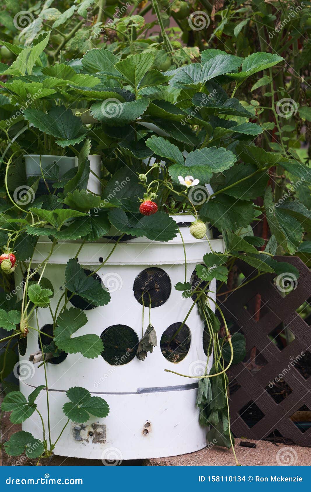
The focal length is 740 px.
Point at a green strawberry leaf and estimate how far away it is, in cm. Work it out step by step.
Pixel: (78, 342)
Edges: (59, 315), (95, 357)
Apparent span = √((95 − 59)² + (357 − 315)²) = 55 px
Physical span ≈ 7.8 cm
Depth = focal length × physical span ÷ apparent span = 740 × 7.8 ÷ 55 = 104.9 cm
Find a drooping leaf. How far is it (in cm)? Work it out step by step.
Pixel: (145, 225)
Edges: (109, 219), (177, 231)
Apparent span = √((177 − 109)² + (231 − 219)²) = 69 px
Physical span ≈ 9.8 cm
Depth = focal length × physical span ÷ apparent span = 740 × 9.8 ÷ 69 = 105.1 cm
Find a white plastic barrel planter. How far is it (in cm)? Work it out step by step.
Pixel: (119, 371)
Edges: (117, 459), (140, 239)
Apparent span = √((140 − 117)² + (459 − 239)²) = 221 px
Physical span ≈ 33.0 cm
Depth = focal length × physical span ÷ apparent span = 740 × 33.0 ÷ 221 = 110.5 cm
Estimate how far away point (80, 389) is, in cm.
106.9
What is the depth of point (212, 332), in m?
1.150
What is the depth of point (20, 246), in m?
1.079
